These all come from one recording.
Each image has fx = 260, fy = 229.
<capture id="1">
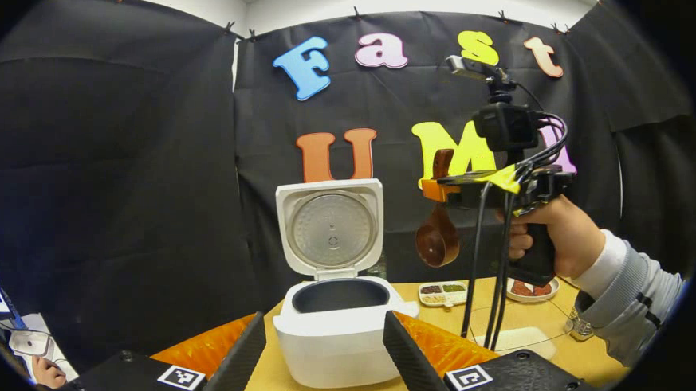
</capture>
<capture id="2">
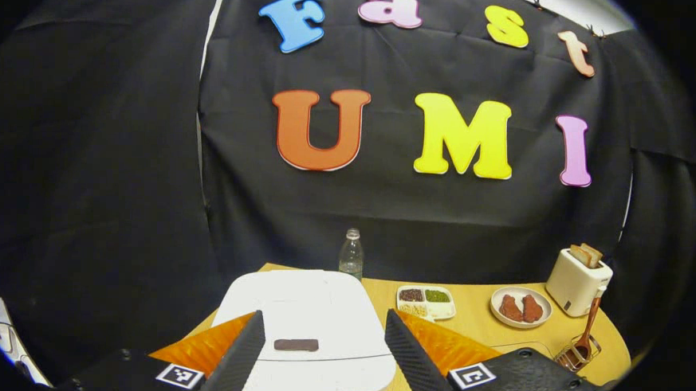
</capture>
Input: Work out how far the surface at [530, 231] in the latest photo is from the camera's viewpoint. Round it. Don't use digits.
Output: twenty-nine inches
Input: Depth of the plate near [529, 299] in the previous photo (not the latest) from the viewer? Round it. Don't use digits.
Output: twenty inches
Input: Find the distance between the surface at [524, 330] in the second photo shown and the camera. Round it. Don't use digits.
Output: seventeen inches
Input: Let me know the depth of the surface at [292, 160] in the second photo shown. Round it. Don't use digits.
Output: thirty-two inches
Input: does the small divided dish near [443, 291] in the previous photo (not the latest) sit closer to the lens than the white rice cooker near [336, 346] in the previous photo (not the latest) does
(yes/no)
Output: no
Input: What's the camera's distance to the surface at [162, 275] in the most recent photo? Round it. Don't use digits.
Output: twenty-five inches
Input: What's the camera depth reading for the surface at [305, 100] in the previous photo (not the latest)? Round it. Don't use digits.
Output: forty inches
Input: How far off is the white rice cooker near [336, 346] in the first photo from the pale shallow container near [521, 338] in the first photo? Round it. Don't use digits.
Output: sixteen inches
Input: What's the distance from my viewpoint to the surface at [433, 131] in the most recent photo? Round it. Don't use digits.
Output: thirty inches
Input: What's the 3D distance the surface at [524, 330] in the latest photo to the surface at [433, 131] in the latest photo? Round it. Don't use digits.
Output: twenty-seven inches
